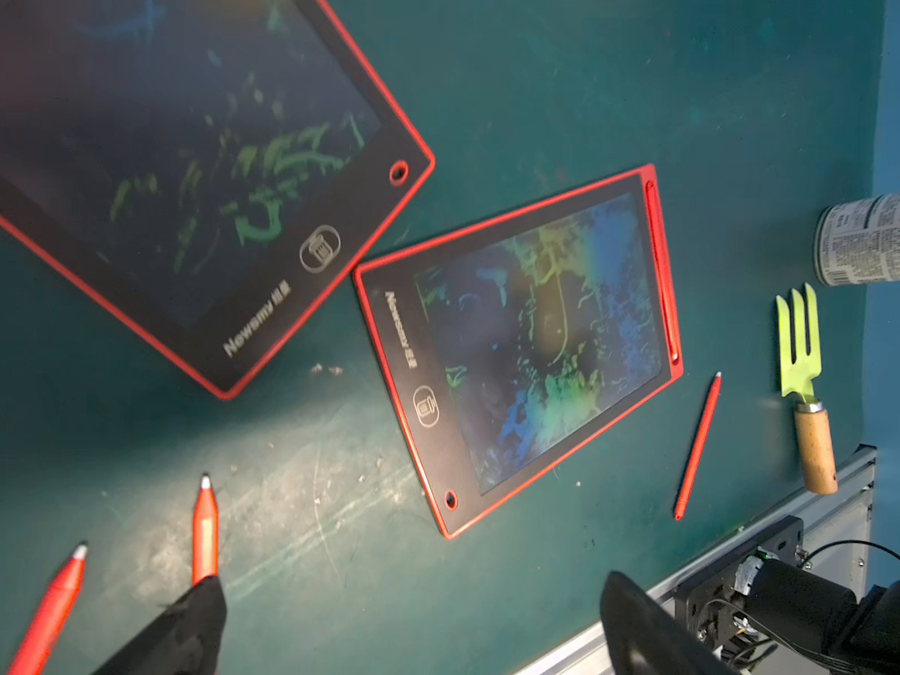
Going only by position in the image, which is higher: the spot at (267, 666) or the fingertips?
the fingertips
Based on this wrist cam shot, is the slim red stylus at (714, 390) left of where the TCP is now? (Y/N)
N
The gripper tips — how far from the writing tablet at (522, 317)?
15.7 centimetres
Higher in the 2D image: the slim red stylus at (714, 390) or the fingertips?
the slim red stylus at (714, 390)
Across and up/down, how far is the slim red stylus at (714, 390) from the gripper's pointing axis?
24.1 centimetres to the right / 6.6 centimetres down
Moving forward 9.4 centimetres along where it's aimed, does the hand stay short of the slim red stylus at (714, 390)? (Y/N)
Y
